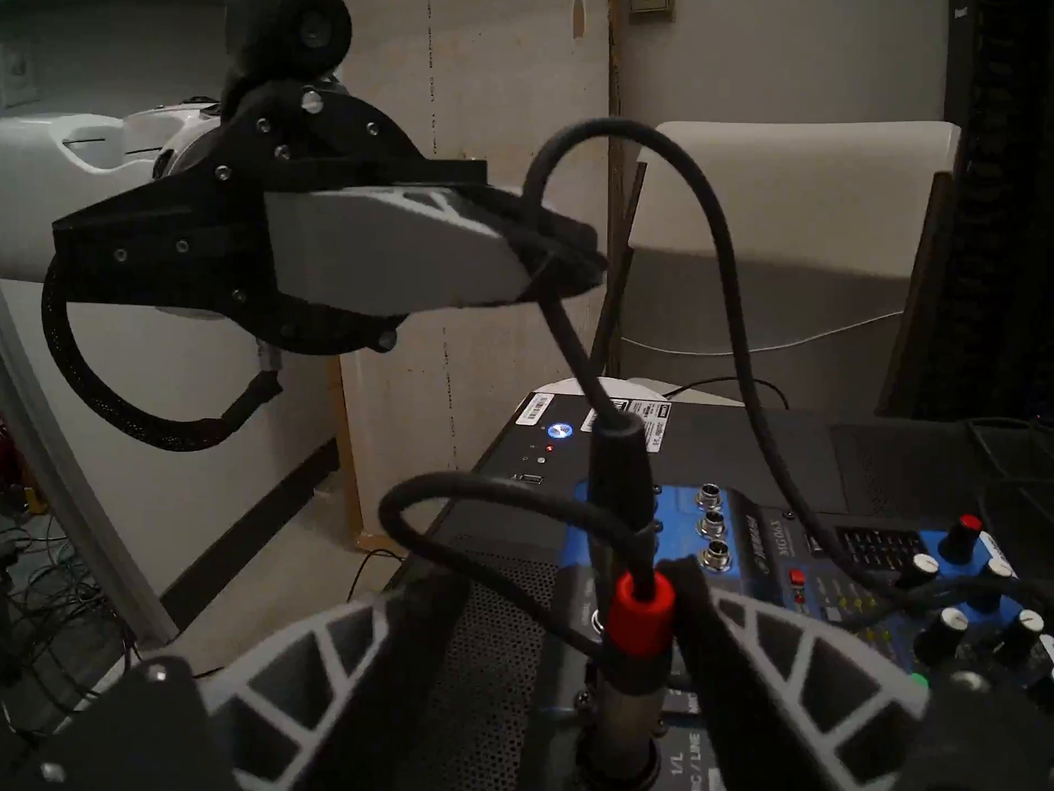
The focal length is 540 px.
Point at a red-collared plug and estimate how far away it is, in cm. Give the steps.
Location: (615, 753)
Edge pixels: (597, 680), (664, 688)
Apparent size = √((664 - 597)² + (688 - 680)²) = 67 px
Actual size ≈ 1.4 cm
Depth = focal length × actual size / apparent size = 540 × 1.4 / 67 = 11.3 cm
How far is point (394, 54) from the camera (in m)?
0.944
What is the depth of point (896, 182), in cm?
63.8
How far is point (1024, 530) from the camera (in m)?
0.252
